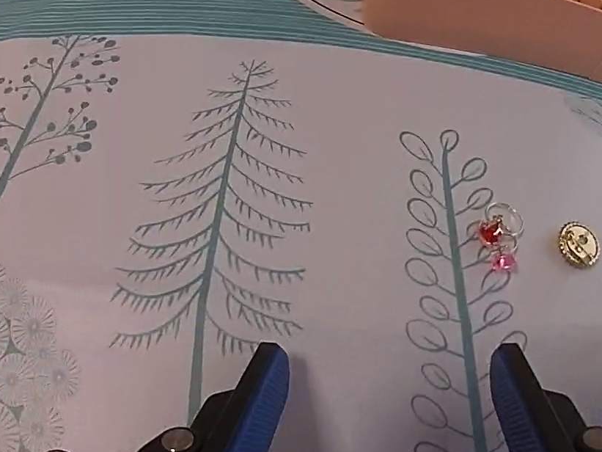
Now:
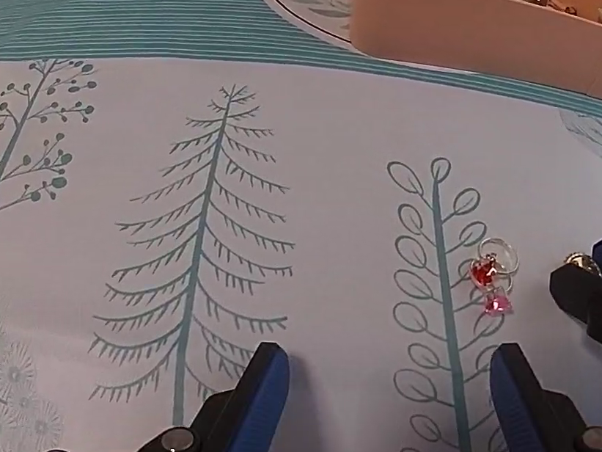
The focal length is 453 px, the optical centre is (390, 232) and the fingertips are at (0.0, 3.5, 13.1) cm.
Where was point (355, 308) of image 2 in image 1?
[369, 262]
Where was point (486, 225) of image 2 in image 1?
[492, 191]
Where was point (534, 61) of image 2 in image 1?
[539, 45]
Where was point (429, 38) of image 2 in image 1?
[439, 21]
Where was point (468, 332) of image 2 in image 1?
[476, 288]
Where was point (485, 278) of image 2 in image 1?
[492, 238]
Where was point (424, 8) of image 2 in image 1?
out of view
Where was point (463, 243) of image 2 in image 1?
[471, 207]
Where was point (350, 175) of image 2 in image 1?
[364, 142]
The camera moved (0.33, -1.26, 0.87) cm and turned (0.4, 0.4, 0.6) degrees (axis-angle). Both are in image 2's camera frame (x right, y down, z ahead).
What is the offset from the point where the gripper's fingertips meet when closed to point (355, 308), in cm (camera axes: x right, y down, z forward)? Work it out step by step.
Match in image 1: (369, 262)
Lens distortion: small
With the camera's turn undone = (369, 262) rotated by (-0.4, -0.4, -0.6) degrees = (366, 265)
Disparity in y = 265 - 308 = -43 px
Pixels from centre = 265 - 232 = 33 px
Depth = (focal length * move down - pixels from centre * move ahead) / disparity = (453 * (-1.26) - 33 * 0.87) / (-43) = (-570.78 - 28.71) / (-43) = -599.49 / (-43) = 13.9 cm
Right of the camera = (x - centre x) * depth / focal length = (355 - 390) * 13.9 / 453 = -1.1 cm
Down from the camera = (y - centre y) * depth / focal length = (308 - 232) * 13.9 / 453 = 2.3 cm
Offset = (right, down, depth) - fingertips = (-1.1, 2.3, 13.9) - (0.0, 3.5, 13.1) = (-1.1, -1.2, 0.8) cm
Would closing now pinch that exact spot? maybe
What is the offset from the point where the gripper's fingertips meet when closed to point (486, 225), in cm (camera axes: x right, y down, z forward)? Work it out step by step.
Match in image 1: (492, 191)
Lens distortion: small
With the camera's turn undone = (492, 191) rotated by (-0.4, -0.4, -0.6) degrees = (488, 193)
Disparity in y = 193 - 225 = -32 px
Pixels from centre = 193 - 232 = -39 px
Depth = (focal length * move down - pixels from centre * move ahead) / disparity = (453 * (-1.26) - (-39) * 0.87) / (-32) = (-570.78 - (-33.93)) / (-32) = -536.85 / (-32) = 16.8 cm
Right of the camera = (x - centre x) * depth / focal length = (486 - 390) * 16.8 / 453 = 3.6 cm
Down from the camera = (y - centre y) * depth / focal length = (225 - 232) * 16.8 / 453 = -0.3 cm
Offset = (right, down, depth) - fingertips = (3.6, -0.3, 16.8) - (0.0, 3.5, 13.1) = (3.6, -3.8, 3.7) cm
Would closing now pinch that exact spot? no
